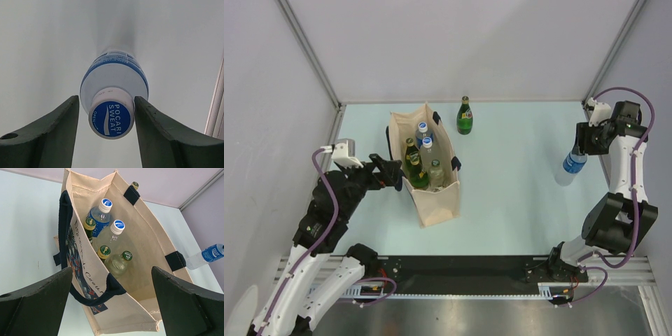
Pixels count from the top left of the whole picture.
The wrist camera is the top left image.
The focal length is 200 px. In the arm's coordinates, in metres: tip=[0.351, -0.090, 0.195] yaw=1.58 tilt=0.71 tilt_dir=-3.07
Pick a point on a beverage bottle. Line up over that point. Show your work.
Beverage bottle: pixel (114, 73)
Spot straight below the gripper: (106, 98)
Offset right in the image ≈ 0.006 m
Offset up in the image ≈ 0.018 m
Image right, in the arm's axes = (cos(yaw), sin(yaw)) = (cos(1.58), sin(1.58)) = (-0.009, 1.000)
Image up, in the arm's axes = (-sin(yaw), cos(yaw)) = (-1.000, -0.009)
Move = offset right * image right + offset up * image up = 0.006 * (-0.009, 1.000) + 0.018 * (-1.000, -0.009) = (-0.018, 0.006) m
New position = tip + move = (0.351, -0.090) + (-0.018, 0.006) = (0.333, -0.084) m
Length of the move = sqrt((-0.018)^2 + 0.006^2) = 0.019 m
Lined up to begin with (within 0.02 m)? 0.019 < 0.02, so yes
